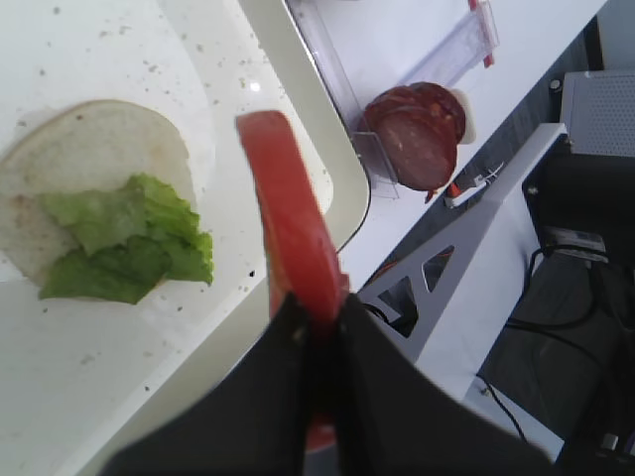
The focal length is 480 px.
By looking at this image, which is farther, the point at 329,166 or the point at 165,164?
the point at 329,166

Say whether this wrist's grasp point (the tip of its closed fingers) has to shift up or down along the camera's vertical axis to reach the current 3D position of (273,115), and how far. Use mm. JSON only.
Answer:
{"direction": "up", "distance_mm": 51}

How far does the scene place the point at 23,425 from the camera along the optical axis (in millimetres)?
217

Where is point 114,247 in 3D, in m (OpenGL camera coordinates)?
(-0.083, -0.013, -0.198)

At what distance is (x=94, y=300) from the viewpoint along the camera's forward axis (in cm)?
22.8

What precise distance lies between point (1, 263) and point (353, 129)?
0.603 feet

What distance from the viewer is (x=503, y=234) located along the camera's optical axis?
1.429ft

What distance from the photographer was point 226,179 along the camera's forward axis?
0.26m

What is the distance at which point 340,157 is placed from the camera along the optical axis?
0.964 feet

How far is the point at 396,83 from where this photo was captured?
0.34 meters

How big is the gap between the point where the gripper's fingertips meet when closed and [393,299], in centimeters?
47.6

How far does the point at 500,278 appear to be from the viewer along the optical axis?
470 mm

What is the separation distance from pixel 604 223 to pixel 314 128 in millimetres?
266

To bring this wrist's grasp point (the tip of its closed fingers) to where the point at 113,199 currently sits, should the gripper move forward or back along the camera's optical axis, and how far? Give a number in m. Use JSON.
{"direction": "forward", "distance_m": 0.078}

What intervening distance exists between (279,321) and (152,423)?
185 mm

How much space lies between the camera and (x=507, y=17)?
0.41 metres

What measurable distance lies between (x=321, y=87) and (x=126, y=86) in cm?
9.9

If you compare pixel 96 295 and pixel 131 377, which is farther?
pixel 131 377

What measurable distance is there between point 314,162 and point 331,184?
0.02 metres

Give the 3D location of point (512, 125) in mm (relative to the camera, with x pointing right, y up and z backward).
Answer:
(653, 300, -1650)

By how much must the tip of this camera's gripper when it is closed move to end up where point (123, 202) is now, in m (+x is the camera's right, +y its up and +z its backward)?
(-0.081, 0.033, -0.080)

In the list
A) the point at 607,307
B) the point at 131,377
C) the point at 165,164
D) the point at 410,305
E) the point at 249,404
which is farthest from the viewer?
the point at 410,305

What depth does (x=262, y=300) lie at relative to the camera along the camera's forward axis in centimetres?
27.9

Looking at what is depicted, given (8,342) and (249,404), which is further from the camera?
(8,342)

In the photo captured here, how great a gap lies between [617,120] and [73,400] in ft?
5.86

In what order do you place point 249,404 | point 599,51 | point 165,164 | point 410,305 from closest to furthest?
1. point 249,404
2. point 165,164
3. point 410,305
4. point 599,51

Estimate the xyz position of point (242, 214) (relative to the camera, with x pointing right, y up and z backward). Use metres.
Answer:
(-0.043, 0.000, -0.272)
